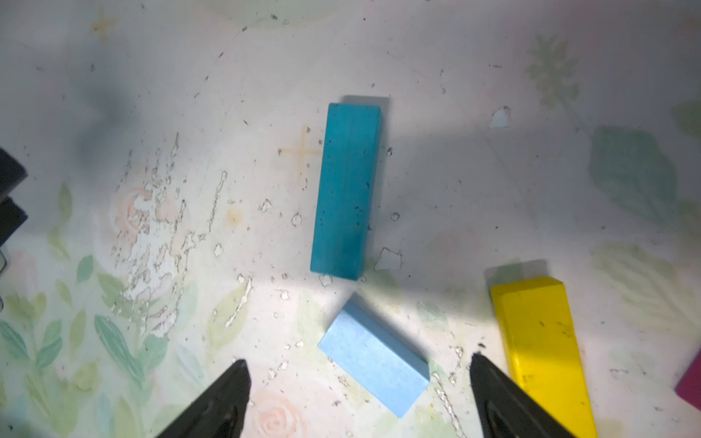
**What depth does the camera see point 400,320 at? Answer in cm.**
14.8 cm

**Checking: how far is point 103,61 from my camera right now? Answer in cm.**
19.2 cm

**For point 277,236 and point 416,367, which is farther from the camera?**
point 277,236

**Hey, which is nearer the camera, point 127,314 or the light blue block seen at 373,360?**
the light blue block seen at 373,360

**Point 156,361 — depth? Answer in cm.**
19.3 cm

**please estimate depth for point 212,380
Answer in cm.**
18.2 cm

